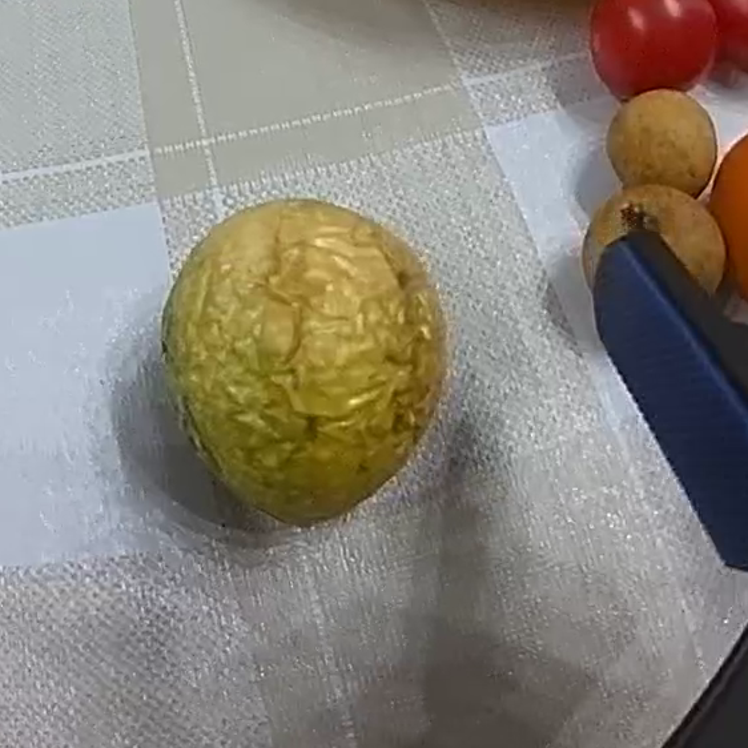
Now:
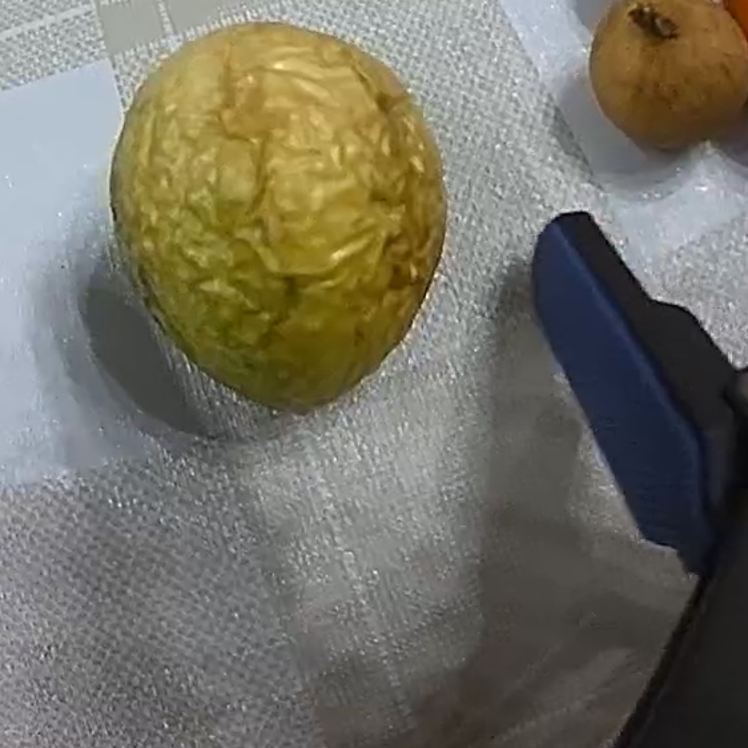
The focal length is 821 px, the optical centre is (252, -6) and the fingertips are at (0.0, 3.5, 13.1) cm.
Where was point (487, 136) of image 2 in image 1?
[486, 304]
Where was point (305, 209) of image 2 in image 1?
[331, 363]
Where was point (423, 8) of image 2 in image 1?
[442, 185]
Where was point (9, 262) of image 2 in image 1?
[55, 375]
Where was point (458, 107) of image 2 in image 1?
[464, 276]
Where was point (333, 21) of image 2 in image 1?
[361, 190]
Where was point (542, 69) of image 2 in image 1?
[540, 248]
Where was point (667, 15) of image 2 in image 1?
[654, 214]
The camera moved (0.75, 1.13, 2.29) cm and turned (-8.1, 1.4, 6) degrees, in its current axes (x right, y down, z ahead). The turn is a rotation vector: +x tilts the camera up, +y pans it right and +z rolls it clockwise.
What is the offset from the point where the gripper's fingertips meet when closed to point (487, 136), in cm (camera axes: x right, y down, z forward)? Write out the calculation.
In image 1: (486, 304)
Lens distortion: too large to triangulate
Depth: about 15.8 cm
Right of the camera: about 4.7 cm
Down from the camera: about 2.8 cm
Offset = (right, down, depth) - fingertips = (4.7, 2.8, 15.8) - (0.0, 3.5, 13.1) = (4.7, -0.7, 2.7) cm
Between the fingers? no
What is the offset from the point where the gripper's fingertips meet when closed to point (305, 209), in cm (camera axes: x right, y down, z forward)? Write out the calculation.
In image 1: (331, 363)
Lens distortion: too large to triangulate
Depth: about 10.2 cm
Right of the camera = (x - centre x) * depth / focal length = (305 - 252) * 10.2 / 821 = 0.7 cm
Down from the camera = (y - centre y) * depth / focal length = (209 - (-6)) * 10.2 / 821 = 2.7 cm
Offset = (right, down, depth) - fingertips = (0.7, 2.7, 10.2) - (0.0, 3.5, 13.1) = (0.7, -0.8, -2.9) cm
Between the fingers? maybe
